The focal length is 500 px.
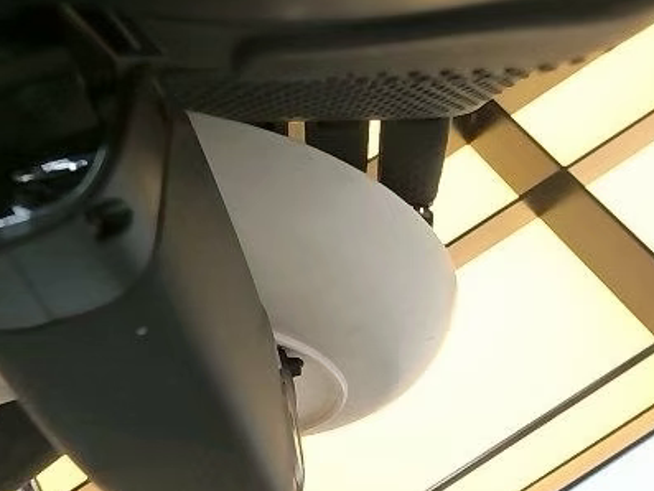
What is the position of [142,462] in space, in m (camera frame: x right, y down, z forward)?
(-0.028, 0.032, 0.069)

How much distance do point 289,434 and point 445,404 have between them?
2.009 ft

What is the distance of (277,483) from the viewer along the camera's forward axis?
8.3 cm

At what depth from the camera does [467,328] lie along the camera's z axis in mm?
706

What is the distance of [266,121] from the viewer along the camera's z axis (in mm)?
97

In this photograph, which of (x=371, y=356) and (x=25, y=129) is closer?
(x=25, y=129)

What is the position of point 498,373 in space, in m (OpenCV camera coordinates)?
(0.229, 0.174, 0.672)

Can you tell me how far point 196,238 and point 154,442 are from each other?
1.21 inches

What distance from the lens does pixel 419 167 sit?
0.441ft

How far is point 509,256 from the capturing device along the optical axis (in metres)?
0.753

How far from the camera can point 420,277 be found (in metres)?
0.127

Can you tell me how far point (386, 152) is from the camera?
0.430 feet

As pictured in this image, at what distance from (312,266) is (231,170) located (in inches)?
1.06

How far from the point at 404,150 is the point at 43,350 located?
98 mm

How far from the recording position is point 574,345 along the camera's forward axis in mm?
684

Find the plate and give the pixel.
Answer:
(378, 287)

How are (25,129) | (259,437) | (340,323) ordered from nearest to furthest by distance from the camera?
(25,129) → (259,437) → (340,323)

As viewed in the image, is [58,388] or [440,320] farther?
[440,320]
